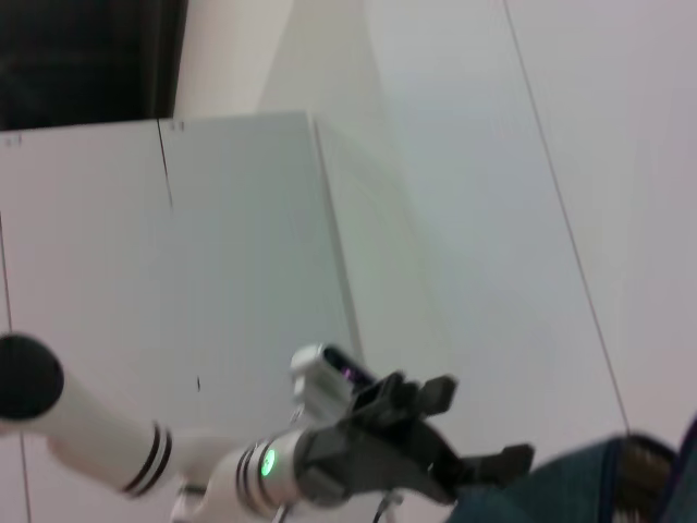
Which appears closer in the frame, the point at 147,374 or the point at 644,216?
the point at 644,216

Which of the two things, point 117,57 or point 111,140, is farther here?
point 117,57

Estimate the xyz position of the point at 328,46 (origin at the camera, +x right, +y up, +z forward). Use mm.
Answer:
(-63, 495, 1507)

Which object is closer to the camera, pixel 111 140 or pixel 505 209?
pixel 505 209

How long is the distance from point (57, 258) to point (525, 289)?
109.1 cm

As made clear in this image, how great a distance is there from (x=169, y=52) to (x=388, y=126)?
3115mm

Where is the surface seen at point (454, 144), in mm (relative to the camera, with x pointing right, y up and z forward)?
(155, 189, 1041)

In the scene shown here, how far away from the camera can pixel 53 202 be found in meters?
1.54

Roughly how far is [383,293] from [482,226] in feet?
1.40

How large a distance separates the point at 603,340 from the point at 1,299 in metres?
1.28

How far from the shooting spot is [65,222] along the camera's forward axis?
1532 mm

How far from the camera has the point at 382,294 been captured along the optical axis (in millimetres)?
1386

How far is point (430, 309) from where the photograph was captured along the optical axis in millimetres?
1185

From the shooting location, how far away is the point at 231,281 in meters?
1.57

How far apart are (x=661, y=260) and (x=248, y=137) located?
116.9 centimetres

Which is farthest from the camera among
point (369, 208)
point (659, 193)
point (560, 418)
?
point (369, 208)

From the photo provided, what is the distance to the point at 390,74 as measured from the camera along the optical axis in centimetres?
122.5

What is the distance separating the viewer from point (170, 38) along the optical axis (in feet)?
12.72

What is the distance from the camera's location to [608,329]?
77.6 cm

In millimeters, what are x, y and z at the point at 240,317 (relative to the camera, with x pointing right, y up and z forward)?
(-273, -127, 1555)

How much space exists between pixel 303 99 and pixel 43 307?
808 millimetres

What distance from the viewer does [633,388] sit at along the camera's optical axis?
2.462ft

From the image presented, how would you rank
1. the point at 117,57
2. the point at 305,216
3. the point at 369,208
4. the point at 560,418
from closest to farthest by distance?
the point at 560,418, the point at 369,208, the point at 305,216, the point at 117,57
